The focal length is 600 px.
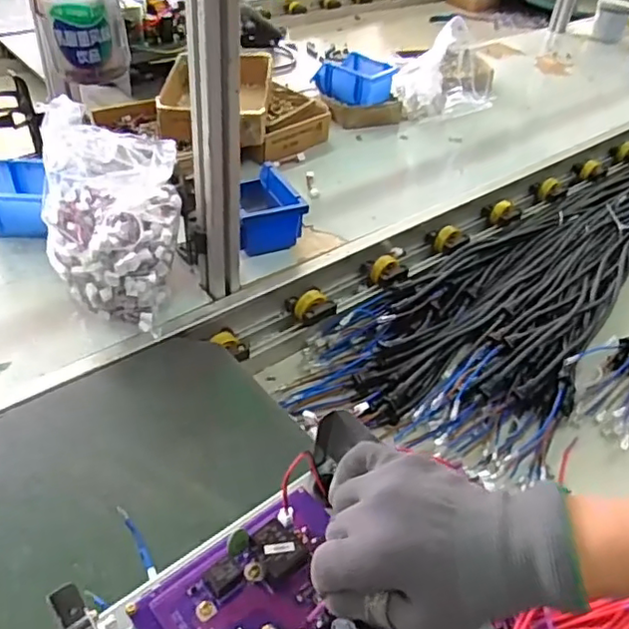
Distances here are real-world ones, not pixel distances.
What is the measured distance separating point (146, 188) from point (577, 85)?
126.6cm

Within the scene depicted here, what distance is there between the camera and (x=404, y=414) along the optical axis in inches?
30.02

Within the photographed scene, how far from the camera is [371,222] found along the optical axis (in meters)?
0.944

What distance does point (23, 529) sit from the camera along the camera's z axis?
53.3 cm

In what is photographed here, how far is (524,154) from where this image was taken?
4.657 feet

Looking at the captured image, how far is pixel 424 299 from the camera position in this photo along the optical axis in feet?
2.863

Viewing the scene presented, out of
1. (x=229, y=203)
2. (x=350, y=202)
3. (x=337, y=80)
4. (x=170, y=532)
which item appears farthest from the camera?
(x=337, y=80)

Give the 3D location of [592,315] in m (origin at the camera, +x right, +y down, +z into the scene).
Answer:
(0.421, 0.001, 0.915)

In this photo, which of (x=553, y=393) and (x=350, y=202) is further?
(x=350, y=202)

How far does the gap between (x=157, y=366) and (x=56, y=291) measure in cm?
20.6

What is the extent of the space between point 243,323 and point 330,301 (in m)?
0.124

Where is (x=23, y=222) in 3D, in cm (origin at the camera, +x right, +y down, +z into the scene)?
(-40.4, -12.7, 83.9)

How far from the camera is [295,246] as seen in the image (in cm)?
88.0

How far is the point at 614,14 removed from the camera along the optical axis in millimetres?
1731

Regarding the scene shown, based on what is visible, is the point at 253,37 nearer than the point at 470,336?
No

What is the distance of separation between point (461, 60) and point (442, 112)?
116mm

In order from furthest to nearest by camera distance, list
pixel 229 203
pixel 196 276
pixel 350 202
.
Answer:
pixel 350 202 > pixel 196 276 > pixel 229 203

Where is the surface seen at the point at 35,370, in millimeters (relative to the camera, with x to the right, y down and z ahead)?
(-312, 62, 675)

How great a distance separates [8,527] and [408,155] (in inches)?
37.67

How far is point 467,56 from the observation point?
1245 mm

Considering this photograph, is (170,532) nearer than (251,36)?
Yes

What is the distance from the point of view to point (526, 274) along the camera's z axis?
96.5cm

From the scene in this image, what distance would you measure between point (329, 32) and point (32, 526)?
1828 mm
